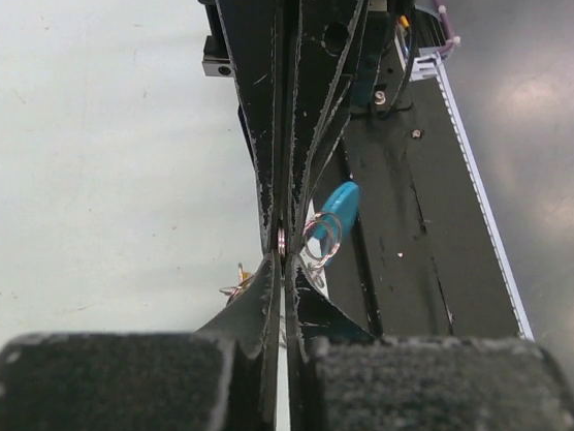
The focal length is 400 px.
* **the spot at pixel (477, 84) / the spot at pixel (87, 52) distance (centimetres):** 45.1
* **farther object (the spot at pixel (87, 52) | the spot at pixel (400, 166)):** spot at pixel (87, 52)
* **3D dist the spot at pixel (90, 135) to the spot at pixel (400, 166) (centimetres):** 32.8
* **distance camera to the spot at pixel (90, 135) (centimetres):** 43.2
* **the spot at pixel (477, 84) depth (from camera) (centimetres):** 43.8
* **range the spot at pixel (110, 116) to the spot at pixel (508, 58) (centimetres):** 44.9
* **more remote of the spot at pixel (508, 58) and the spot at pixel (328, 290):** spot at pixel (508, 58)
